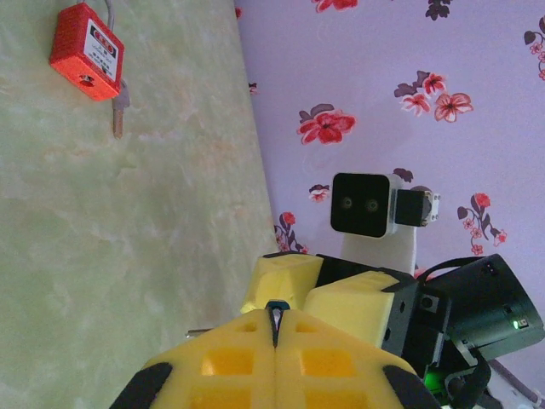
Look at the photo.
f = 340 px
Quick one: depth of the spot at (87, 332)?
~19.0 cm
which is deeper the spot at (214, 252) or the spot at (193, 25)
The spot at (193, 25)
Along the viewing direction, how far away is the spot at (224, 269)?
~39.3 cm
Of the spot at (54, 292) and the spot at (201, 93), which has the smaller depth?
The spot at (54, 292)
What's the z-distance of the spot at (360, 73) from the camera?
~67.3 cm
